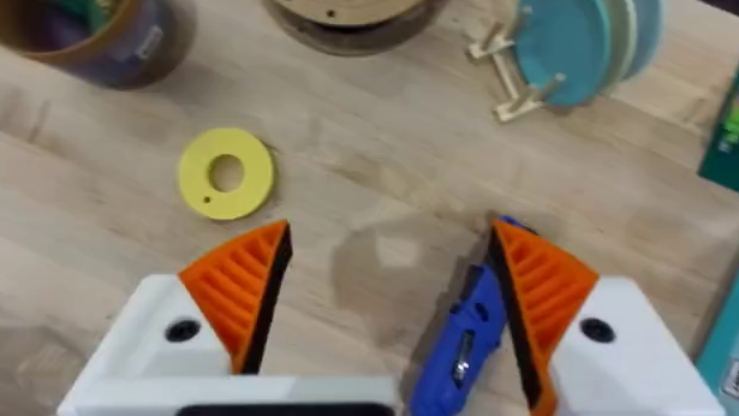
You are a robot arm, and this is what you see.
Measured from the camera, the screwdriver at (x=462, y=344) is 388 mm away.
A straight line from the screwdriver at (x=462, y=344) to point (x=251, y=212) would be 230 mm long.
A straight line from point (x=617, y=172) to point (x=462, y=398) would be 271 mm long.
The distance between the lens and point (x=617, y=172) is 441 mm.
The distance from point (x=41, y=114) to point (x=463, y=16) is 434 mm.
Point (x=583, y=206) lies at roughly 439 mm from the camera.
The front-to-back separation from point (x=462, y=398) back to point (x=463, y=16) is 63 mm.
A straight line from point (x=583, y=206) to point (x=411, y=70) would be 222 mm long.
